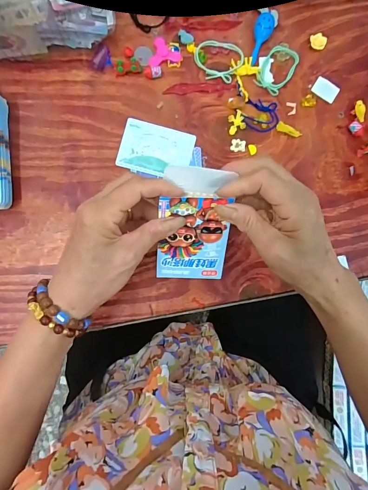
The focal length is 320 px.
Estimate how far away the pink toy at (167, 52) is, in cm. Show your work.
Edges: (149, 58), (182, 58)
Real size ≈ 4.0 cm
Size in the image = 182 - 149 = 33 px
Distance = focal length × real size / size in the image = 320 × 4.0 / 33 = 38.8 cm
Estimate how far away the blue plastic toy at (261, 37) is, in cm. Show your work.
Edges: (272, 14), (251, 64)
Real size ≈ 7.0 cm
Size in the image = √((272 - 251)² + (64 - 14)²) = 54 px
Distance = focal length × real size / size in the image = 320 × 7.0 / 54 = 41.5 cm
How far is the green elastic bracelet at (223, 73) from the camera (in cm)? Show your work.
Edges: (194, 60), (243, 60)
Real size ≈ 6.2 cm
Size in the image = 243 - 194 = 49 px
Distance = focal length × real size / size in the image = 320 × 6.2 / 49 = 40.5 cm
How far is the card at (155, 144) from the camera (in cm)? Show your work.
Edges: (120, 141), (191, 160)
Real size ≈ 8.9 cm
Size in the image = √((191 - 120)² + (160 - 141)²) = 73 px
Distance = focal length × real size / size in the image = 320 × 8.9 / 73 = 39.0 cm
